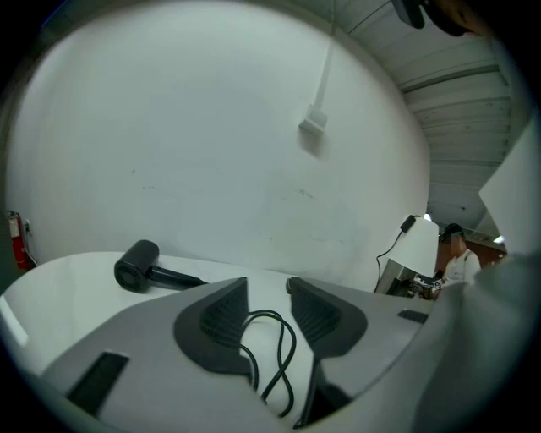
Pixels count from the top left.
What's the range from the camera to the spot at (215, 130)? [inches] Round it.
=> approx. 13 in
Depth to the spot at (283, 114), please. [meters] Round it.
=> approx. 0.37 m
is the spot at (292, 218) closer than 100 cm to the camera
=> yes
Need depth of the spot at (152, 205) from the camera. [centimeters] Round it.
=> approx. 31 cm
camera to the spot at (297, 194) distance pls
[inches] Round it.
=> approx. 17 in
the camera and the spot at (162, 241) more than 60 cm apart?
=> no
